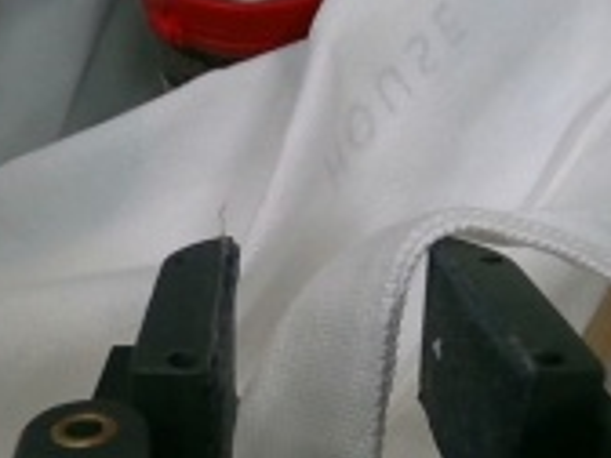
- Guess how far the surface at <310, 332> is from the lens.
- 10.8 centimeters
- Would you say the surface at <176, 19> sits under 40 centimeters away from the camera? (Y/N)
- Y
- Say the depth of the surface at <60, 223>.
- 17.7 centimeters
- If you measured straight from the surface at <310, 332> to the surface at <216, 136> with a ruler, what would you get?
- 8.0 centimeters
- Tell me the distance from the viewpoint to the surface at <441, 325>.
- 9.8 centimeters
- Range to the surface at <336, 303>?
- 10.7 centimeters
